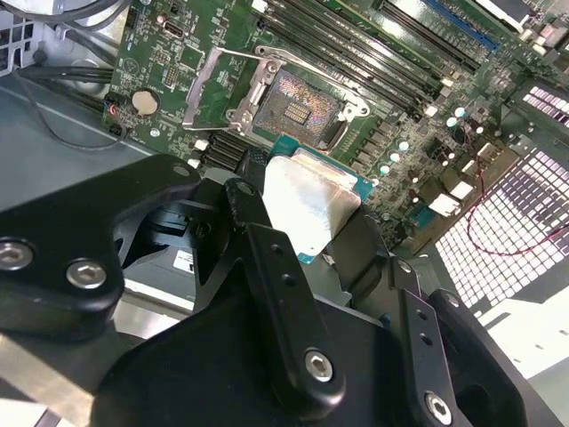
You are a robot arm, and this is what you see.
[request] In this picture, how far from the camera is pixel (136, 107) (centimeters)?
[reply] I'd estimate 28.6 centimeters.
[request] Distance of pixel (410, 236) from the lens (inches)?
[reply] That's 13.2 inches.
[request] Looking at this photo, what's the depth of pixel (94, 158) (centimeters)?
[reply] Pixel (94, 158) sits about 27.1 centimeters away.
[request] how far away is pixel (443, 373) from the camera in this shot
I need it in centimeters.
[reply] That's 7.6 centimeters.
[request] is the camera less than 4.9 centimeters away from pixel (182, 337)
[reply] no
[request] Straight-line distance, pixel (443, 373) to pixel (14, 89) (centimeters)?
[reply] Straight line: 34.8 centimeters.
